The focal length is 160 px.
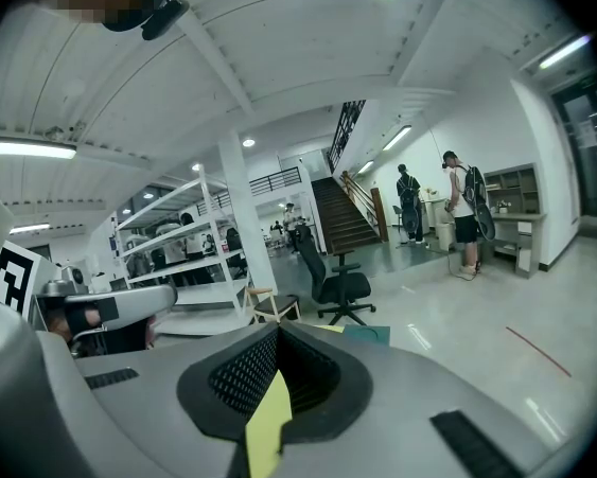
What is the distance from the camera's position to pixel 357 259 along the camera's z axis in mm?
2646

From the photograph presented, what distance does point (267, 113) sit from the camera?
65.12 inches

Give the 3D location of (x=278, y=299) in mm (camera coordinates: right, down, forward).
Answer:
(-205, 635, 1594)

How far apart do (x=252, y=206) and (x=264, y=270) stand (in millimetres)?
800

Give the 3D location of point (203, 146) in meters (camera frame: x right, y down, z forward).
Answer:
(-1.237, -1.240, 1.722)

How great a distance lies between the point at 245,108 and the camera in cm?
149.2

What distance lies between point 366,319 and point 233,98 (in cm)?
289.2

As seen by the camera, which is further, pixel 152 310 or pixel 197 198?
pixel 197 198

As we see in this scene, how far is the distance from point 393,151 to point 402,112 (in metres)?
1.456

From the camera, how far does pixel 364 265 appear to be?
2281 millimetres

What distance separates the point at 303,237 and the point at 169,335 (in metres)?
2.397

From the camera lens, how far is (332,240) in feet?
12.172

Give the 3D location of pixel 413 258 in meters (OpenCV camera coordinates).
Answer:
(1.644, 0.264, 2.046)

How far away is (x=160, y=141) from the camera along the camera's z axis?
1.536 meters

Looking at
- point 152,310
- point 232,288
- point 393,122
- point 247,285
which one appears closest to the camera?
point 152,310

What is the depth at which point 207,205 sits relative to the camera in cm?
132.9

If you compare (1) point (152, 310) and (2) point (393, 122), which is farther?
(2) point (393, 122)

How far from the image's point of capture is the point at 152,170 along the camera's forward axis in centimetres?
176.7

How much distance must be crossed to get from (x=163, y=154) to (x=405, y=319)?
3.721 metres

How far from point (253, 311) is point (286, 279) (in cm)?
136.2

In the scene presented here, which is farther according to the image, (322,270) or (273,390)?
(322,270)

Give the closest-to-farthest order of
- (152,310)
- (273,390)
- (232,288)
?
(152,310) < (273,390) < (232,288)

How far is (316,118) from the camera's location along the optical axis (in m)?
5.185
